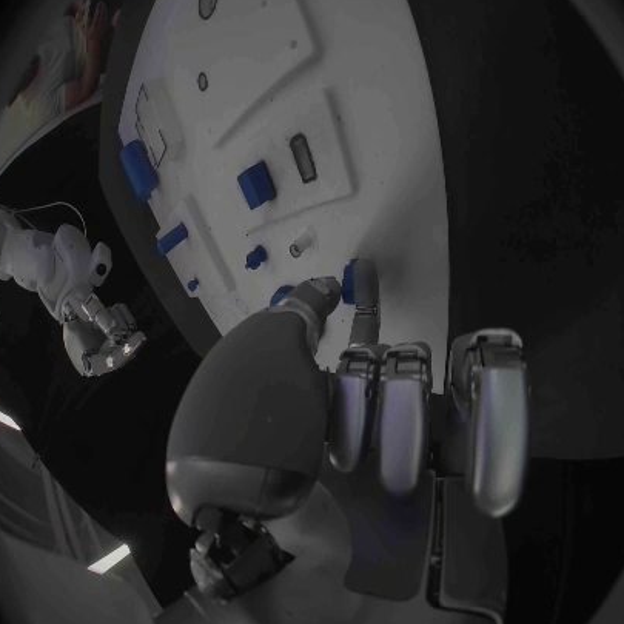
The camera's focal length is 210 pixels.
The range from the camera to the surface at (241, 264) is 22.4 centimeters.
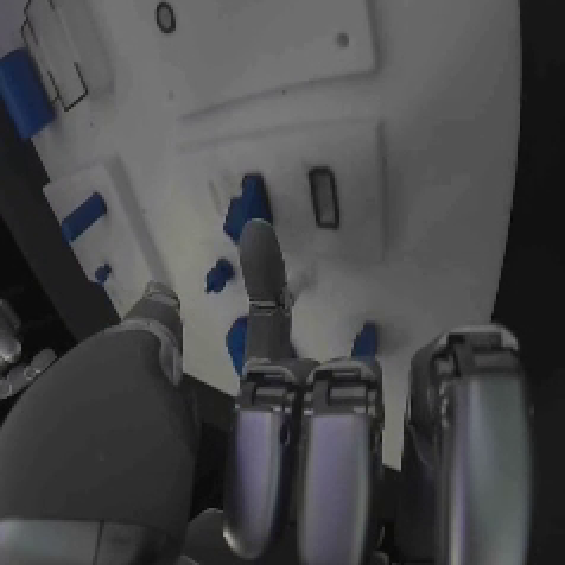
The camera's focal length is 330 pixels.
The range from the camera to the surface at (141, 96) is 17.0 centimeters.
